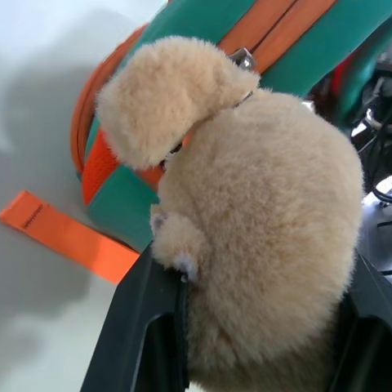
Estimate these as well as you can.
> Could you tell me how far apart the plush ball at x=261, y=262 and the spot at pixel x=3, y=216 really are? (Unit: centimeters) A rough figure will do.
around 20 centimeters
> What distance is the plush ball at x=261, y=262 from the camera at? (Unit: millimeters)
around 60 millimeters
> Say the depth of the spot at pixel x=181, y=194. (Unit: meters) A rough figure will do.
around 0.08 meters
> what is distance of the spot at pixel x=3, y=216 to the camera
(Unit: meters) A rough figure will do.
around 0.21 meters
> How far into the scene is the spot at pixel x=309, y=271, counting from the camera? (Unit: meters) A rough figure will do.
around 0.06 meters
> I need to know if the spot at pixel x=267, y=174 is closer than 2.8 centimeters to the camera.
no
